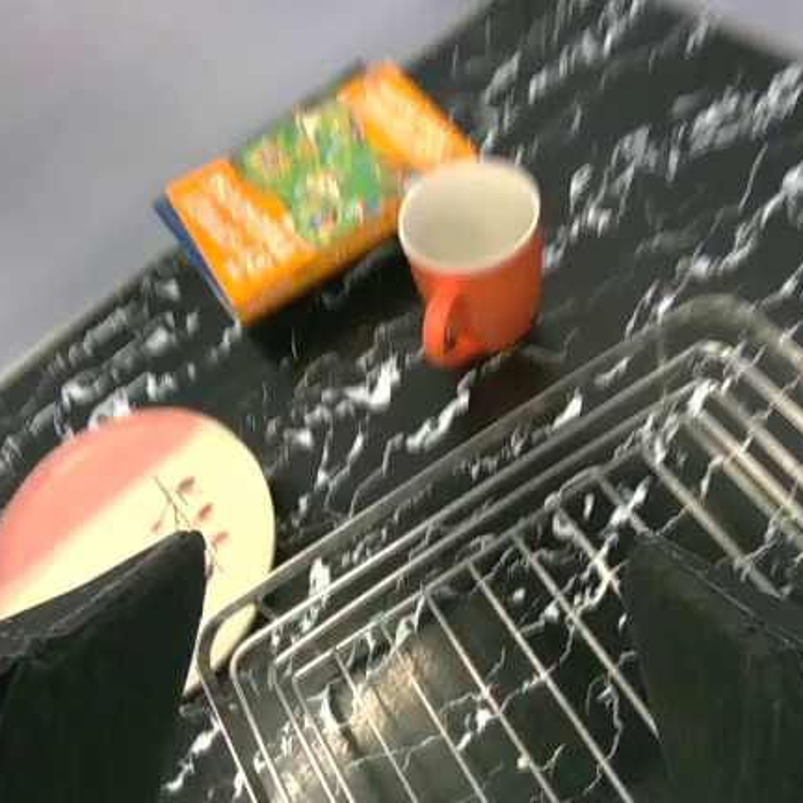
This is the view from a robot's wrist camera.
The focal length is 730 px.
Suppose the right side of the image were blacked out. Would the plate at [147, 474] be hidden?
no
If the plate at [147, 474] swapped spots with whatever lies at the centre of the frame, would the centre item head right or left?
left
